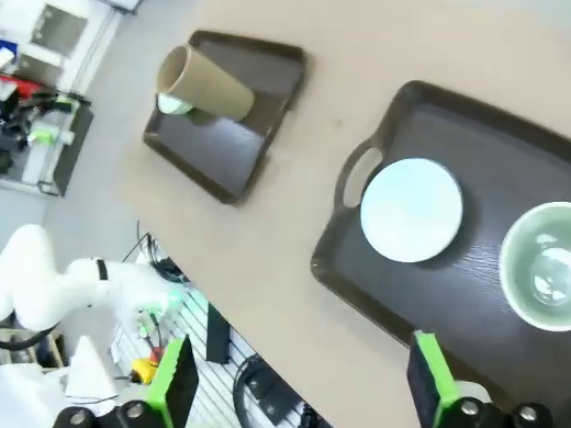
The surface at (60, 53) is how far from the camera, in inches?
I'd say 125.0in.
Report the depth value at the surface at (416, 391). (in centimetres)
Looks like 11.7cm.
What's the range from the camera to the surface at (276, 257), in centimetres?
Close to 58.3cm.
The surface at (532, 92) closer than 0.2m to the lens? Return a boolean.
False
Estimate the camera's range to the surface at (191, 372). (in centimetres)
About 13.4cm from the camera.
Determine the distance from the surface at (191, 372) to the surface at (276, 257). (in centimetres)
My estimate is 44.9cm.
